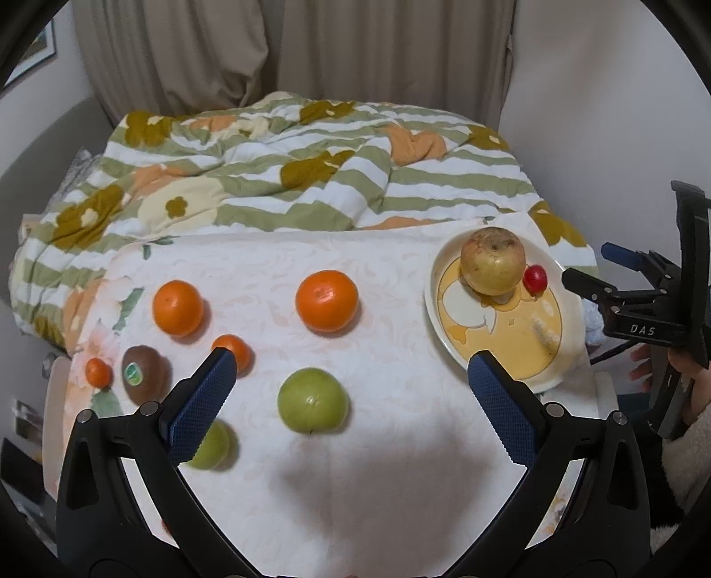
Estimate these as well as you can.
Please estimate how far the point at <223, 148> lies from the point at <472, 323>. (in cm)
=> My estimate is 87.9cm.
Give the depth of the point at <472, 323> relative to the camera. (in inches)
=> The point at <472, 323> sits about 10.2in away.
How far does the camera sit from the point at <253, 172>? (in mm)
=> Looks like 692mm.
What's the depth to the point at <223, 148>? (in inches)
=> Looks like 30.1in.
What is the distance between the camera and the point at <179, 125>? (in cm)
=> 75.4cm from the camera.
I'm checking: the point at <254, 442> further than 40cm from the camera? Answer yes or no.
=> no
